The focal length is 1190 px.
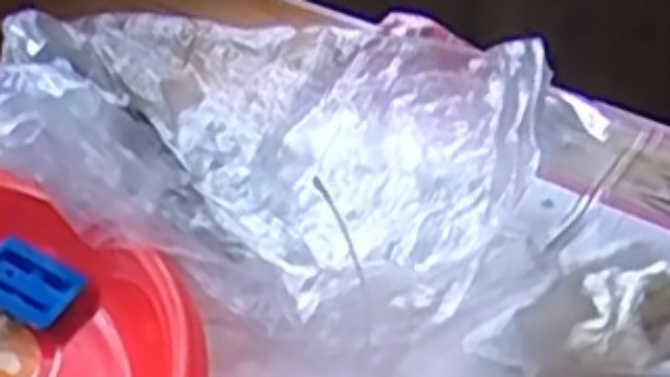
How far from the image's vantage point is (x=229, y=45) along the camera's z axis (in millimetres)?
599

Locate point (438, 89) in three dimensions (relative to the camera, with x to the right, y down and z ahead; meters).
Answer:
(0.046, -0.044, 0.532)

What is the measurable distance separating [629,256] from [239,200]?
171 millimetres

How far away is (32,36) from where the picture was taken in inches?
22.65

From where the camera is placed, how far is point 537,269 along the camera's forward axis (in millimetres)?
490

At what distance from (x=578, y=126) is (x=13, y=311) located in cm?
30.4

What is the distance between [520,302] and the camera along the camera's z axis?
480 millimetres

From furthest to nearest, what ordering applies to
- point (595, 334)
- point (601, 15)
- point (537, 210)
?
point (601, 15)
point (537, 210)
point (595, 334)

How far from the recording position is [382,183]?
512 millimetres

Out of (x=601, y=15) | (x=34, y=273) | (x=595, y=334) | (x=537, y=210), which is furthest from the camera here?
(x=601, y=15)

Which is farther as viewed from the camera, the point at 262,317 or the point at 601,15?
the point at 601,15

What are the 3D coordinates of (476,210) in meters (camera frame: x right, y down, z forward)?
(0.058, 0.009, 0.497)

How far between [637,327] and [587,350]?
0.02m

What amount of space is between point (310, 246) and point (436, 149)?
6.7 centimetres

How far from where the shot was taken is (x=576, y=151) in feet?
1.98

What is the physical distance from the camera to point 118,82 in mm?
589

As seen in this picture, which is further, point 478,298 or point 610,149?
point 610,149

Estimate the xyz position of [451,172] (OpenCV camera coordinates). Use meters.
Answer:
(0.048, -0.007, 0.503)

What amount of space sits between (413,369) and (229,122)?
0.16 metres

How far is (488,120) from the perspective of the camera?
1.679ft

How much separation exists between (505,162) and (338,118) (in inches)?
3.12

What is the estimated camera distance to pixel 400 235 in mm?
500

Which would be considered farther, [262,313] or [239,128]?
[239,128]
